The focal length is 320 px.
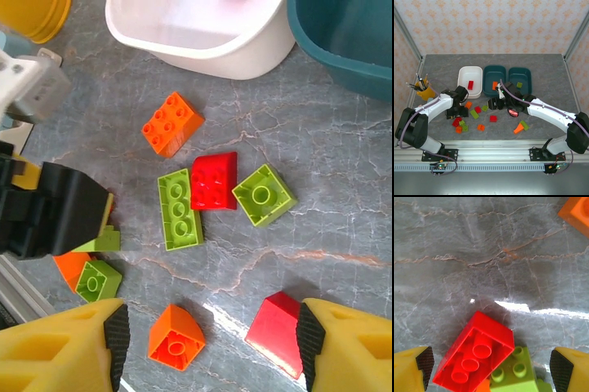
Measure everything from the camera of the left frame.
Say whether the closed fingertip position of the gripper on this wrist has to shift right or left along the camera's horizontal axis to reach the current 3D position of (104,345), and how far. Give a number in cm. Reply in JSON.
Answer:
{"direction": "left", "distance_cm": 2.6}

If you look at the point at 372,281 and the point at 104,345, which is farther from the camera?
the point at 372,281

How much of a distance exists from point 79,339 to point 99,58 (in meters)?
0.363

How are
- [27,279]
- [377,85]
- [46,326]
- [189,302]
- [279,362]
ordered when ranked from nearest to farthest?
[46,326] → [377,85] → [279,362] → [189,302] → [27,279]

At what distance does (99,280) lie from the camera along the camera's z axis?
292 mm

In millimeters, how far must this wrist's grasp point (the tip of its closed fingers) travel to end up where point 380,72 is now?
135

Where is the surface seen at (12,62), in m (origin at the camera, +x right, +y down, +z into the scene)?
(-0.117, -0.085, 0.208)

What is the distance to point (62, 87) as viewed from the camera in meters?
0.229

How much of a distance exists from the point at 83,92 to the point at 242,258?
0.271 m

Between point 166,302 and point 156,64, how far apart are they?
22.7cm

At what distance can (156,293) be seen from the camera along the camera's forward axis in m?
0.282

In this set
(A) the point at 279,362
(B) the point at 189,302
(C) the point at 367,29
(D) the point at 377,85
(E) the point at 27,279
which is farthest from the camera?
(E) the point at 27,279

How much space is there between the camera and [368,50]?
0.687ft

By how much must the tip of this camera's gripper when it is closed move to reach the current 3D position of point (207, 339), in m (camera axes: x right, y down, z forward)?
(0.004, 0.078, 0.157)

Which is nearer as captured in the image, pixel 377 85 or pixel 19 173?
pixel 377 85

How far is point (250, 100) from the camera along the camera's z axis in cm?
25.6

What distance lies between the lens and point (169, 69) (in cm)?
30.8

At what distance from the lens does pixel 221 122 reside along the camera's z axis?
0.881ft

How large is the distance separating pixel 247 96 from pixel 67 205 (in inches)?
6.31

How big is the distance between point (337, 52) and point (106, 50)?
253mm

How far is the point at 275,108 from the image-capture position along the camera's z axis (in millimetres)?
244

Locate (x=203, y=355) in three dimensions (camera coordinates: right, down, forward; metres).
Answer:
(0.006, 0.125, 0.250)

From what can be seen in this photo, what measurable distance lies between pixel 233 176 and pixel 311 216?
66mm

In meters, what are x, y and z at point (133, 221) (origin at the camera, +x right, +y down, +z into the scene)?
(-0.059, 0.024, 0.307)

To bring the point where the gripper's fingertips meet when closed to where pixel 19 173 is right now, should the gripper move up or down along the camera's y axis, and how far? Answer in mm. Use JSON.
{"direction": "up", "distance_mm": 48}

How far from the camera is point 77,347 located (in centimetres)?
6.4

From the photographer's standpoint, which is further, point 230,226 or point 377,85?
point 230,226
